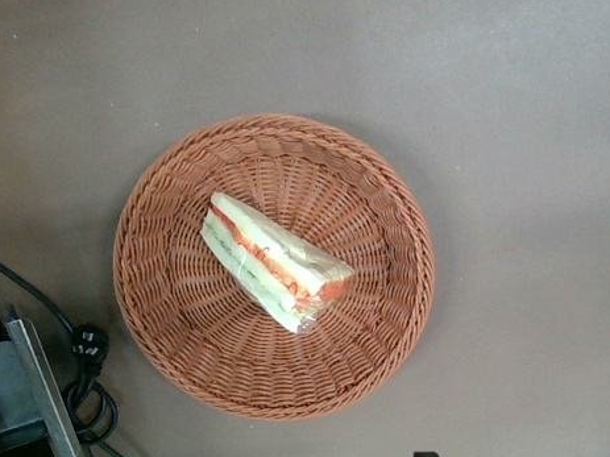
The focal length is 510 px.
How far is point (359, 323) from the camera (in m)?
0.528
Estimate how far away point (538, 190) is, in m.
0.502
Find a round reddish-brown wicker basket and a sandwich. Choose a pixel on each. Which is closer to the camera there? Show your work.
Round reddish-brown wicker basket: at (298, 169), depth ≈ 48.1 cm
Sandwich: at (295, 279), depth ≈ 41.8 cm
Depths: 41.8 < 48.1
Answer: sandwich
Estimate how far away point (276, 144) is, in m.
0.456
